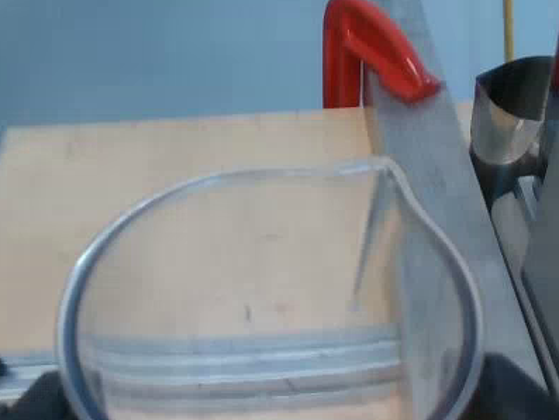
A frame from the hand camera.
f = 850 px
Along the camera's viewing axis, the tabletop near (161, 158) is 62 cm out.
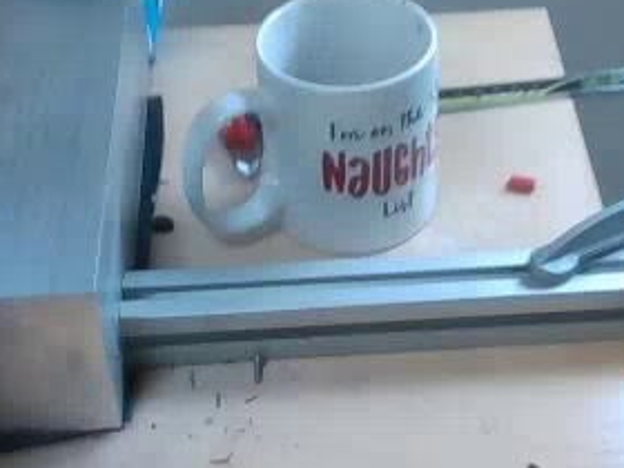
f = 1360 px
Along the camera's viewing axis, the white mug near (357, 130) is 60 cm out.
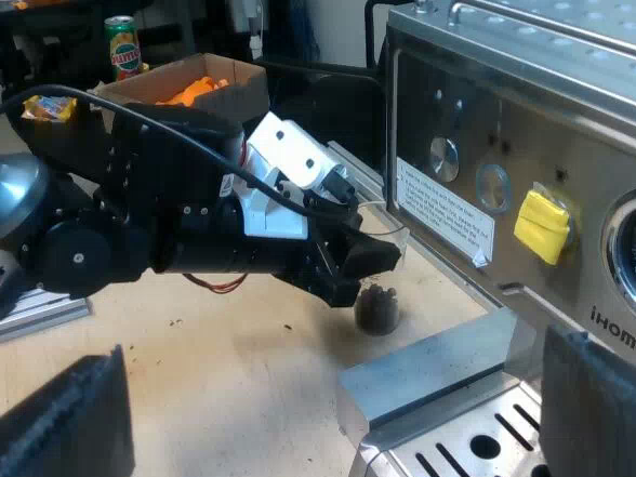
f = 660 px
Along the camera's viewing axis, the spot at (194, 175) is 40 cm out.
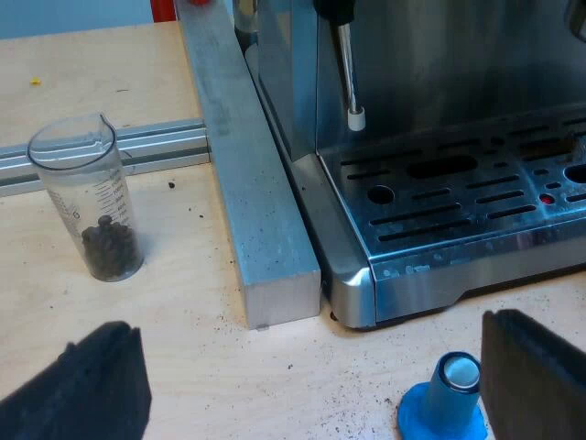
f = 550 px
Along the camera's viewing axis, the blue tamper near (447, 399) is 28 cm out.
